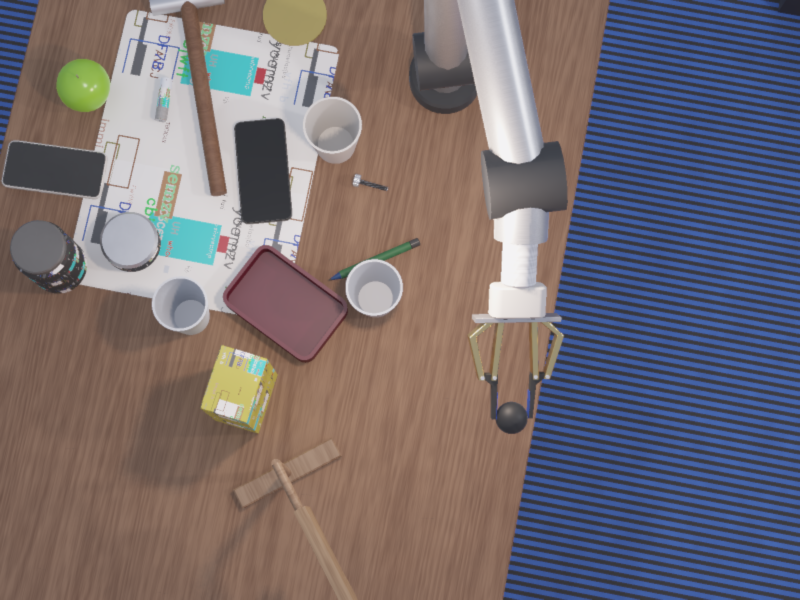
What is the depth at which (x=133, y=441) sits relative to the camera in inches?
84.97

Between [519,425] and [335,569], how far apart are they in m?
0.320

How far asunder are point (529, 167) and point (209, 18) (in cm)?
76.2

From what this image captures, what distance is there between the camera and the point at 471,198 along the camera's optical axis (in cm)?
222.0

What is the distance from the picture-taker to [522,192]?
5.631 ft

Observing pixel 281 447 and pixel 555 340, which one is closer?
pixel 555 340

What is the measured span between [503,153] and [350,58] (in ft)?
1.997

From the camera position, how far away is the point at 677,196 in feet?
10.115

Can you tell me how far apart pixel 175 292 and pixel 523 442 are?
0.546 m

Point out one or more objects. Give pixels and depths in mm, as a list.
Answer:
- box [239, 389]: 2004 mm

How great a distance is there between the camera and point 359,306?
7.124 feet

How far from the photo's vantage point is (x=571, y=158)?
7.318 ft

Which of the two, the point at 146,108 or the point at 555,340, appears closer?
the point at 555,340

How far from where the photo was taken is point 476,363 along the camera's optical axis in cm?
179.5

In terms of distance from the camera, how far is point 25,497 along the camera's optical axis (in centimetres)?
214.5

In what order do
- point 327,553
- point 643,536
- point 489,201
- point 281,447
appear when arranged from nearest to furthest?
point 489,201, point 327,553, point 281,447, point 643,536

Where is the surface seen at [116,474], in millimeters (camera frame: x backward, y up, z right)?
(-2150, -252, -409)

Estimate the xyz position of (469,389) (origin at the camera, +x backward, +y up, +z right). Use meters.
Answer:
(-2.169, -0.130, 0.101)
